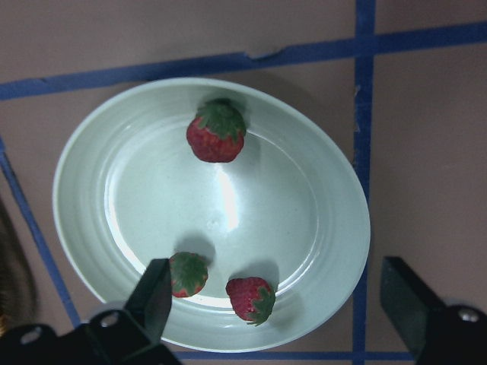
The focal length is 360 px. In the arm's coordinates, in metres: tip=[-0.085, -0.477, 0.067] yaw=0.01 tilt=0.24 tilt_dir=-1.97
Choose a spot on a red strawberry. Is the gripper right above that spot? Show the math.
Red strawberry: at (253, 296)
Where the gripper would land: (280, 195)
Gap right in the picture ≈ -0.018 m
Gap up in the picture ≈ -0.072 m
Picture right, in the arm's axes = (cos(yaw), sin(yaw)) = (cos(0.01), sin(0.01)) = (1.000, 0.010)
Picture up, in the arm's axes = (-sin(yaw), cos(yaw)) = (-0.010, 1.000)
Move = gap right × picture right + gap up × picture up = -0.018 × (1.000, 0.010) + (-0.072) × (-0.010, 1.000) = (-0.017, -0.072) m
Goal = tip + move = (-0.085, -0.477) + (-0.017, -0.072) = (-0.102, -0.549) m
Distance to move = √((-0.017)² + (-0.072)²) = 0.074 m
Lined up (within 0.02 m)? 0.074 ≥ 0.02, so no
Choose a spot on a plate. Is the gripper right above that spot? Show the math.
Plate: at (278, 214)
Where the gripper would land: (280, 195)
Gap right in the picture ≈ -0.002 m
Gap up in the picture ≈ -0.014 m
Picture right, in the arm's axes = (cos(yaw), sin(yaw)) = (cos(0.01), sin(0.01)) = (1.000, 0.010)
Picture up, in the arm's axes = (-sin(yaw), cos(yaw)) = (-0.010, 1.000)
Move = gap right × picture right + gap up × picture up = -0.002 × (1.000, 0.010) + (-0.014) × (-0.010, 1.000) = (-0.002, -0.014) m
Goal = tip + move = (-0.085, -0.477) + (-0.002, -0.014) = (-0.087, -0.491) m
Distance to move = √((-0.002)² + (-0.014)²) = 0.014 m
Lined up (within 0.02 m)? 0.014 < 0.02, so yes
